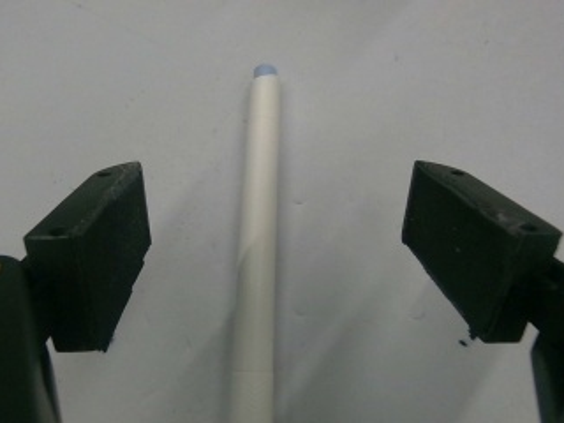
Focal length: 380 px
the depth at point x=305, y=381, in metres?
About 0.120 m
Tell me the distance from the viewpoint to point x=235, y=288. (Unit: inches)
About 5.3 in
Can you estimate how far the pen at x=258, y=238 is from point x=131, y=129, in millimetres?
About 83 mm
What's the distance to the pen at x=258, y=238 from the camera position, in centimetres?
About 13.7 cm
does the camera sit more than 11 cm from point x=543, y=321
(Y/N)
N
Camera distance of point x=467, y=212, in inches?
About 3.4 in
